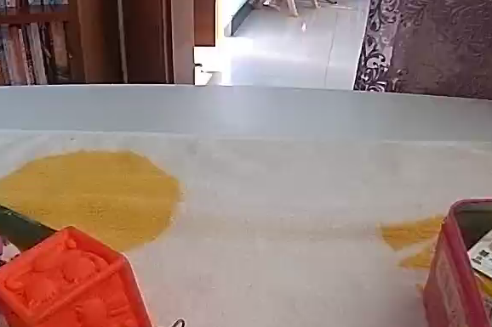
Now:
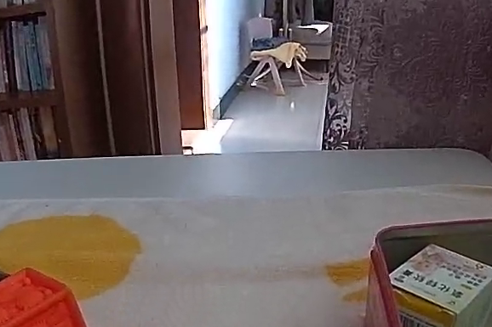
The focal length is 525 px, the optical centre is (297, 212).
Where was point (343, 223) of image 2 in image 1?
[393, 178]
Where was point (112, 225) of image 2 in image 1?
[147, 164]
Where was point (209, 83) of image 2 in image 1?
[222, 1]
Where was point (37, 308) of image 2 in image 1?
[91, 282]
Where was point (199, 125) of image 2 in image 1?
[210, 42]
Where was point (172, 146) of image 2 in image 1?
[185, 65]
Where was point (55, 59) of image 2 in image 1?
out of view
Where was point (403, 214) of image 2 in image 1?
[452, 172]
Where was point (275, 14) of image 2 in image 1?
out of view
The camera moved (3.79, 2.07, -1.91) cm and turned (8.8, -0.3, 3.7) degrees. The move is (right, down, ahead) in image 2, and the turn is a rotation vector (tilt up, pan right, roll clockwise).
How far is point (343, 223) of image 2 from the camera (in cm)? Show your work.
Same point in image 1: (393, 178)
Lens distortion: small
Corrected for the turn = (393, 178) rotated by (-8.8, 0.3, -3.7) degrees = (396, 253)
Shift in x = 396 - 343 = 53 px
Pixels from centre = 396 - 297 = 99 px
Depth = (focal length · move right - pixels from centre · move ahead) / shift = (525 · 3.79 - 99 · (-1.91)) / 53 = (1989.75 - (-189.09)) / 53 = 2178.84 / 53 = 41.1 cm
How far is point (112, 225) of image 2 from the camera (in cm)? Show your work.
Same point in image 1: (147, 164)
Lens distortion: too large to triangulate
Depth ≈ 41.4 cm
